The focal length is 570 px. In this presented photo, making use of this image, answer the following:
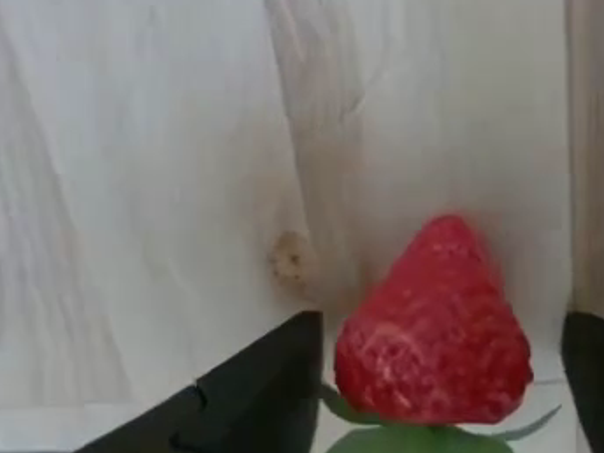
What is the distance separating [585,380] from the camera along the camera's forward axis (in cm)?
8.9

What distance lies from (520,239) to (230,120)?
0.188 feet

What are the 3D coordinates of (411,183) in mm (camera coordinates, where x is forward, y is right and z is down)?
(102, 20, -8)

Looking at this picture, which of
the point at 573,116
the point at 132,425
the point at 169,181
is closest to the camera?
the point at 132,425

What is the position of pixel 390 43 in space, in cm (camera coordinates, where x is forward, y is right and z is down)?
(9.5, 1.5, -3.1)

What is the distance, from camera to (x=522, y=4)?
88 millimetres

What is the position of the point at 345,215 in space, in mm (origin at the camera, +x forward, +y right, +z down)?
(107, 8, -2)

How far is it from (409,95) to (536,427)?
2.93 inches

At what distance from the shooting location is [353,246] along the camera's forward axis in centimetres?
10.9

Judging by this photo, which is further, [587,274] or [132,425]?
[587,274]

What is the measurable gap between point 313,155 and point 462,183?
0.090 ft

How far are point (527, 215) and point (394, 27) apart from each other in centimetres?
4.1

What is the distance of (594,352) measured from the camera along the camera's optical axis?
0.085m

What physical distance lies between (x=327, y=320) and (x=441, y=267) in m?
0.033

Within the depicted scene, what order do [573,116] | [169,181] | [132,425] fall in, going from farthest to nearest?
[169,181], [573,116], [132,425]

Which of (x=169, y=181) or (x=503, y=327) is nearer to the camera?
(x=503, y=327)

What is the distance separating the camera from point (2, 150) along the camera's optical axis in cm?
11.9

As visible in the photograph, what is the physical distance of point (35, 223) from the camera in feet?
0.403

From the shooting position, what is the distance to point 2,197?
0.401 feet

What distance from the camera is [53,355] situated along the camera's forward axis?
0.134 m

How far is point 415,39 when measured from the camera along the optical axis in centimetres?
9.4

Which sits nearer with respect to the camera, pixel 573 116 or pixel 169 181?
pixel 573 116

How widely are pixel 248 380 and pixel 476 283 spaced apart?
0.039 meters
